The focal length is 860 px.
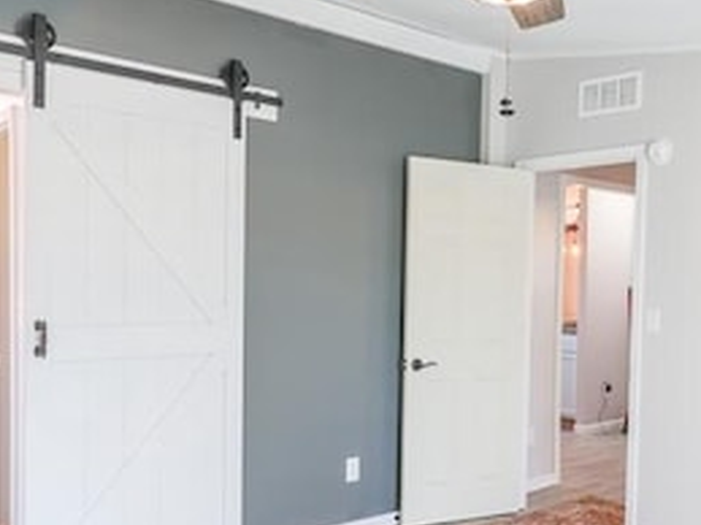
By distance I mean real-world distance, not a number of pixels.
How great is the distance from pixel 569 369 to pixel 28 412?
5470 millimetres

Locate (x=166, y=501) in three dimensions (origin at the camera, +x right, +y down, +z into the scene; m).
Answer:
(-0.80, 1.07, 3.84)

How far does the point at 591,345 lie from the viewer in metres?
7.81

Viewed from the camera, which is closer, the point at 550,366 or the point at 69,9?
the point at 69,9

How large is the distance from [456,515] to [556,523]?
0.57 meters

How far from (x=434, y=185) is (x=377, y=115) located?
1.56 feet

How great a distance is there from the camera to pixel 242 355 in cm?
409

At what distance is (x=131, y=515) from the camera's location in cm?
374

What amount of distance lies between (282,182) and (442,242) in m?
0.98

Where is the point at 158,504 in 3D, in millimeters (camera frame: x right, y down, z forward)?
(-828, 1070, 3817)

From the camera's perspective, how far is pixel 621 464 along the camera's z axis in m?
6.29

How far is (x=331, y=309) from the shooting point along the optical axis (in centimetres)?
446

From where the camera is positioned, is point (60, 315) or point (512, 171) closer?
point (60, 315)

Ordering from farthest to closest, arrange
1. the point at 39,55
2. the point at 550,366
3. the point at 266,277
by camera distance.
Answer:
1. the point at 550,366
2. the point at 266,277
3. the point at 39,55

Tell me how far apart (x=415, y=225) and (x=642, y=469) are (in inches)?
69.9

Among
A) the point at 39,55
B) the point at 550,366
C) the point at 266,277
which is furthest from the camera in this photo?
the point at 550,366

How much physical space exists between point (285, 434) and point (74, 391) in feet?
3.59

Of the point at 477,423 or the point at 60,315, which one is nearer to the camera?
the point at 60,315

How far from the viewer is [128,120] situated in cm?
375

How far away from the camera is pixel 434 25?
181 inches

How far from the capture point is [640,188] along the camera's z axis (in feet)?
14.5

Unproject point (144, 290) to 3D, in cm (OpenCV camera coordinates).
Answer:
(-86, 13, 379)

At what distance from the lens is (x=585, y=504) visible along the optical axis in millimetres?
5077
